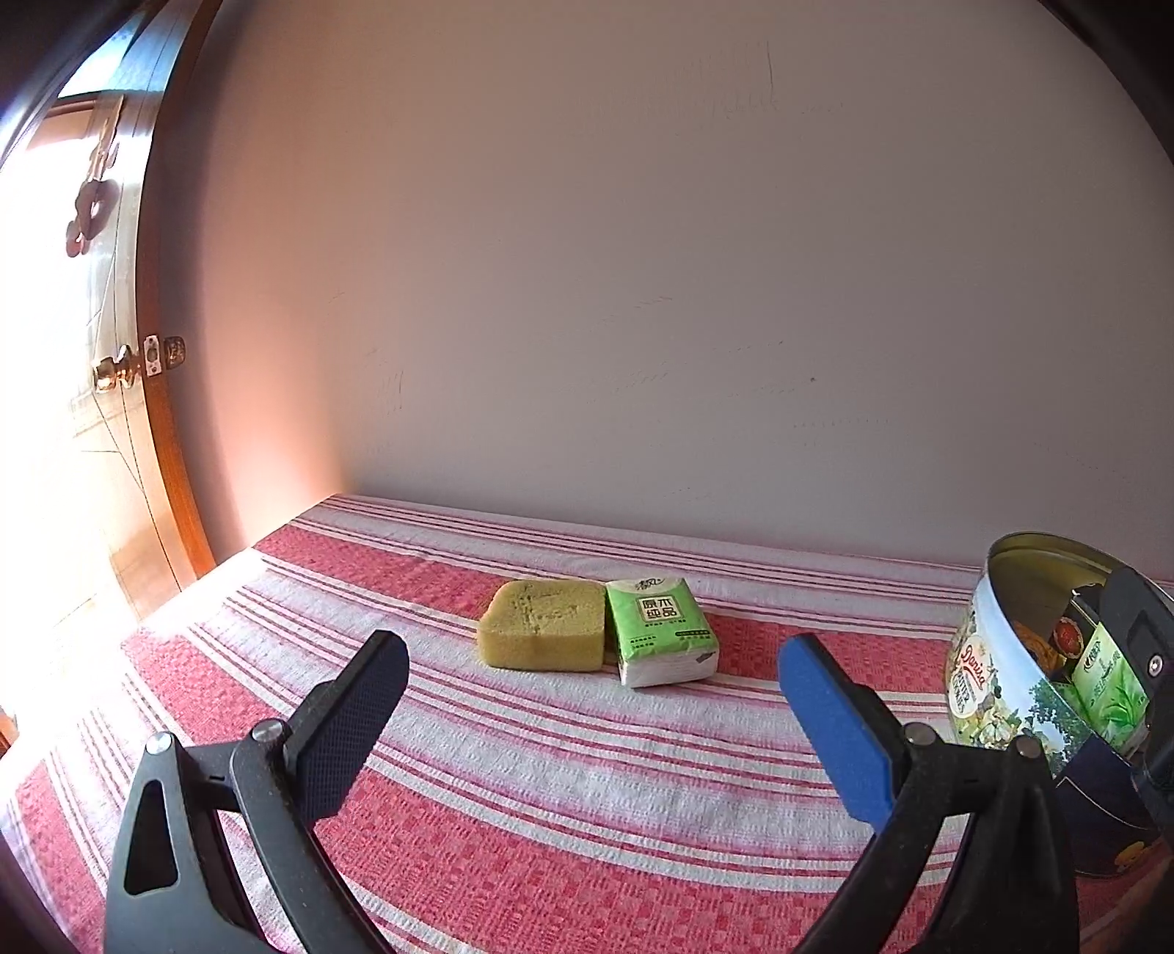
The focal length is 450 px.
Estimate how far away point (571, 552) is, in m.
0.341
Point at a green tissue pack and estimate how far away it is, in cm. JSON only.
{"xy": [661, 639], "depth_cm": 21.0}
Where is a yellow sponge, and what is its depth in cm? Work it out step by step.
Pixel: (541, 624)
Opposite edges: (478, 623), (605, 626)
Apparent span = √((605 − 478)² + (626 − 623)²) = 127 px
Actual span ≈ 6.7 cm
Distance from the camera = focal length × actual span ÷ apparent span = 450 × 6.7 ÷ 127 = 23.7 cm
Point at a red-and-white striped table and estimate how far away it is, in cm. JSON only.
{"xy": [514, 845], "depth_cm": 13.4}
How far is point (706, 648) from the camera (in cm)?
20.7
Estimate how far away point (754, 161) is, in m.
0.239
